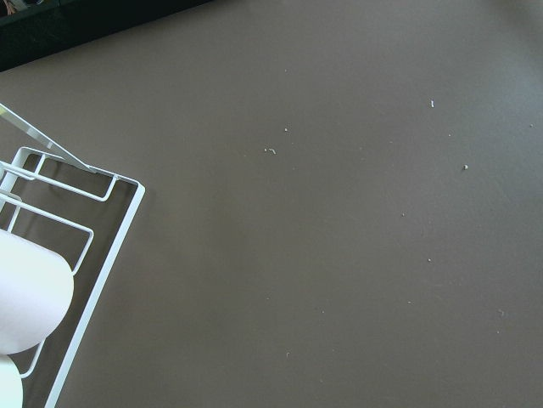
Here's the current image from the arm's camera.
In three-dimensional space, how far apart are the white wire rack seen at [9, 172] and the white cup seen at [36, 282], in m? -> About 0.193 metres.
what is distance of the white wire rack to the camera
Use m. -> About 0.382 metres.
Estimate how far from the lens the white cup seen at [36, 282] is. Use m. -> About 0.243 metres.
